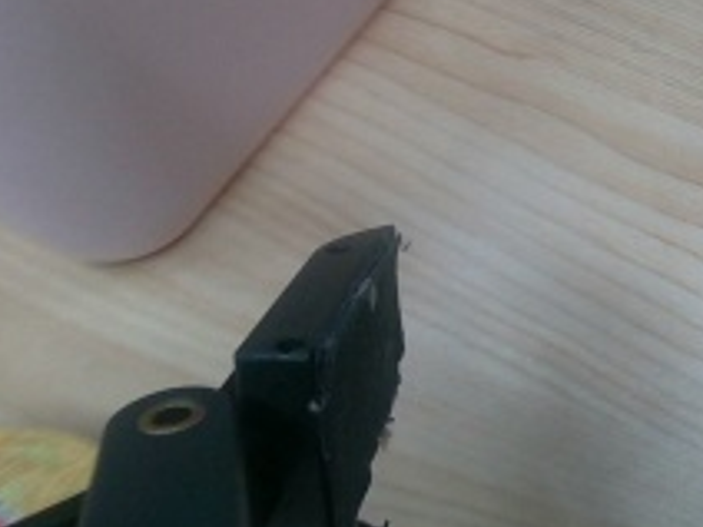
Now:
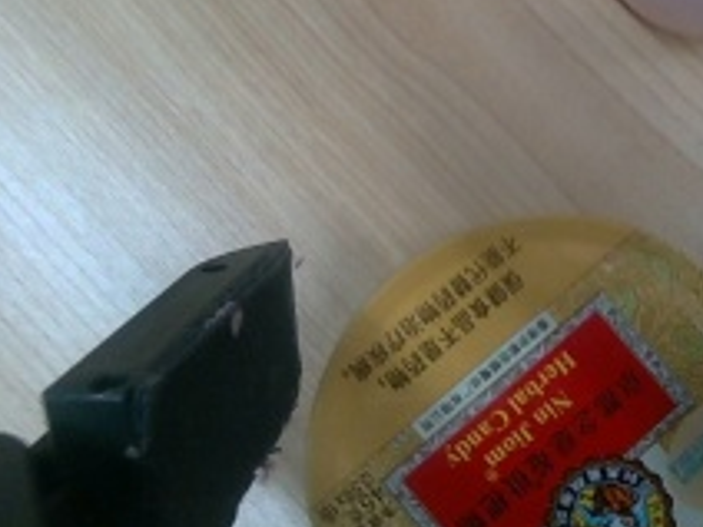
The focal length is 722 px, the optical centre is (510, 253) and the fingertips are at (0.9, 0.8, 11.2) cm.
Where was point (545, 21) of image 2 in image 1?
[2, 290]
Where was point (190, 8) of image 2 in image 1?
out of view
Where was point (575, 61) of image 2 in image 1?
[33, 311]
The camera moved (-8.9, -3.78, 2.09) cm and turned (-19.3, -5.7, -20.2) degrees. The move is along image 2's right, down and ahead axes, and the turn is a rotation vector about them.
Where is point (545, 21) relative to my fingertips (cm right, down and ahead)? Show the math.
Match in image 1: (2, 290)
Lens distortion: small
With the camera's turn undone = (2, 290) rotated by (19.3, 5.7, 20.2) degrees = (128, -122)
Shift in x = 128 - 545 = -417 px
Pixels from centre = 128 - 510 = -382 px
Depth = (focal length * move right - pixels from centre * move ahead) / shift = (722 * (-8.9) - (-382) * 2.09) / (-417) = (-6425.8 - (-798.38)) / (-417) = -5627.42 / (-417) = 13.5 cm
Right of the camera = (x - centre x) * depth / focal length = (545 - 510) * 13.5 / 722 = 0.7 cm
Down from the camera = (y - centre y) * depth / focal length = (21 - 253) * 13.5 / 722 = -4.3 cm
From the fingertips = (right, down, depth) - fingertips = (0.7, -4.3, 13.5) - (0.9, 0.8, 11.2) = (-0.2, -5.1, 2.3) cm
Between the fingers? no
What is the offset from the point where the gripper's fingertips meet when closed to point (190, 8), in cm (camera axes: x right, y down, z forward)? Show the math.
Match in image 1: out of view, so can't triangulate
Estimated depth ~ 12.8 cm
Right of the camera = (x - centre x) * depth / focal length = (190 - 510) * 12.8 / 722 = -5.7 cm
Down from the camera = (y - centre y) * depth / focal length = (8 - 253) * 12.8 / 722 = -4.3 cm
From the fingertips = (right, down, depth) - fingertips = (-5.7, -4.3, 12.8) - (0.9, 0.8, 11.2) = (-6.6, -5.1, 1.6) cm
Between the fingers? no
